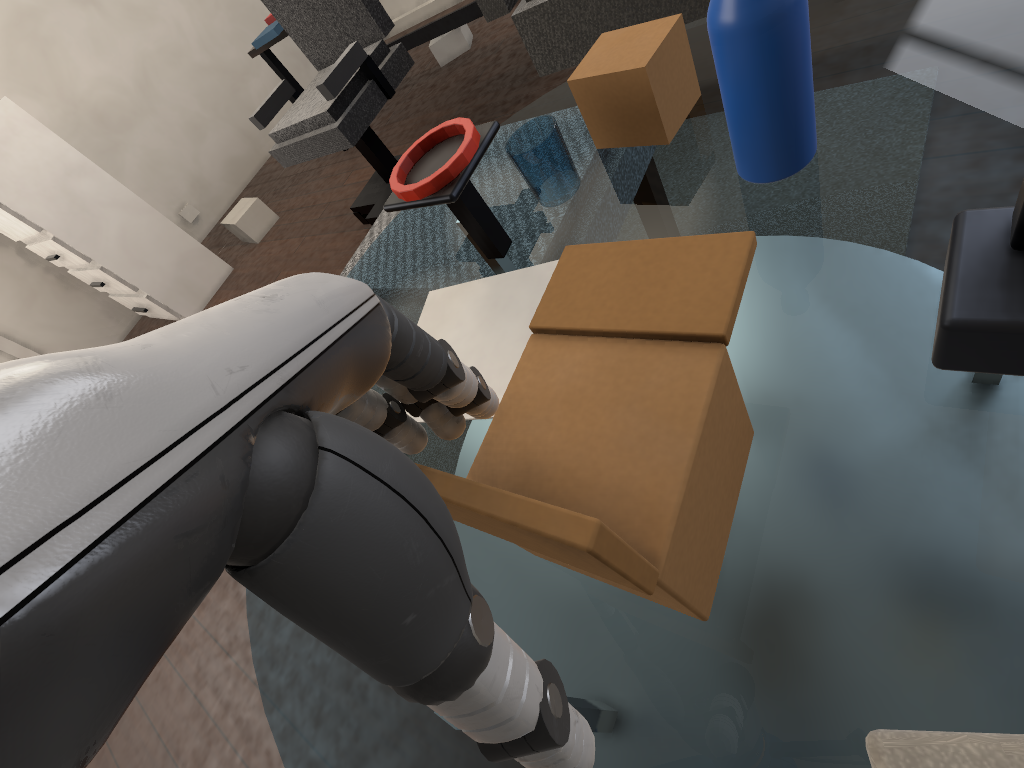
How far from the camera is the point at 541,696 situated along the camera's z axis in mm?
149

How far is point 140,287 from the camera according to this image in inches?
117.37

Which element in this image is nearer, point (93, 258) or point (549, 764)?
point (549, 764)

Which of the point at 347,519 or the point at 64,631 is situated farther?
the point at 347,519

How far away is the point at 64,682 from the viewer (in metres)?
0.06

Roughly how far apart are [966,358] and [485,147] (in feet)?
1.38

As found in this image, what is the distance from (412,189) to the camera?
0.49 m

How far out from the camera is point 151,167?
381.7 centimetres

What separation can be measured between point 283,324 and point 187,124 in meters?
5.05

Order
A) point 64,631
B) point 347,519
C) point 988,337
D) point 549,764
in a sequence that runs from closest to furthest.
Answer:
point 64,631, point 347,519, point 549,764, point 988,337

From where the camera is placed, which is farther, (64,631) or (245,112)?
(245,112)

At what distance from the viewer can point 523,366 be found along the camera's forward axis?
0.33 metres

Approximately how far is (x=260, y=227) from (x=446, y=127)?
3.38 metres

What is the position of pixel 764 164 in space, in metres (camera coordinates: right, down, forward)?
(0.220, -0.191, 0.433)

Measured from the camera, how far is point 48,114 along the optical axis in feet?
10.98

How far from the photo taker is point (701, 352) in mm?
268

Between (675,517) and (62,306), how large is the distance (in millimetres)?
4674

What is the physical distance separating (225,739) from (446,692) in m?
1.71

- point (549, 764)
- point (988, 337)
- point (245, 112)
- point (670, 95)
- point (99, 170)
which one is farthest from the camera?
point (245, 112)

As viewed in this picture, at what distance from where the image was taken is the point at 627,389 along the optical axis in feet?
0.92

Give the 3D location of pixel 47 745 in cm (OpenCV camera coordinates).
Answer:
(-5.8, 4.5, 6.2)

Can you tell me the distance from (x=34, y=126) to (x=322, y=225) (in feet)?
4.72

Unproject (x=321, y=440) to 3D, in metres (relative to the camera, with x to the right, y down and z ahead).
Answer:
(-0.039, 0.011, 0.100)
